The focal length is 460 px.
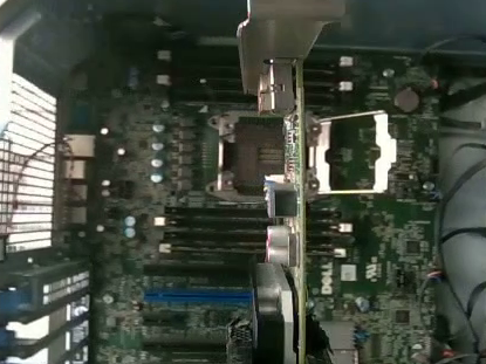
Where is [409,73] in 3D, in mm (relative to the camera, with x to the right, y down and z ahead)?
(141, -92, 391)

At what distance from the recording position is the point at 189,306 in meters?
0.377

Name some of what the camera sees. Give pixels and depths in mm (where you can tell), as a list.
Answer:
- silver end bracket [286,6]: 121 mm
- gpu [286,187]
- motherboard [173,209]: 375 mm
- processor socket [246,152]: 384 mm

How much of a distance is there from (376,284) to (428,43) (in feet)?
0.655

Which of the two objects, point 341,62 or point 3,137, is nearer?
point 3,137

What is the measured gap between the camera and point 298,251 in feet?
0.477

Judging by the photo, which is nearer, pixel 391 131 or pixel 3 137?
pixel 3 137

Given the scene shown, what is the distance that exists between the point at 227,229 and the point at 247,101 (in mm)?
108

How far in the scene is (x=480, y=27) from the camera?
1.100 feet

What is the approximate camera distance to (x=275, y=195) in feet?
0.488

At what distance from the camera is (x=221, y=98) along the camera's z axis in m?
0.389

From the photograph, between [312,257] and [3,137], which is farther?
[312,257]

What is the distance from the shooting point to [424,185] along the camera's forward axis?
0.382m

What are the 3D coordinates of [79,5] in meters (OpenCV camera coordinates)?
(-0.107, -0.115, 0.308)

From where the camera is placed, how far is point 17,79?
0.289 metres

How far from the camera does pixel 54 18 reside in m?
0.284

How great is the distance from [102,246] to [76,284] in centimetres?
4.6

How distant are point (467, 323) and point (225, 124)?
25.3 cm
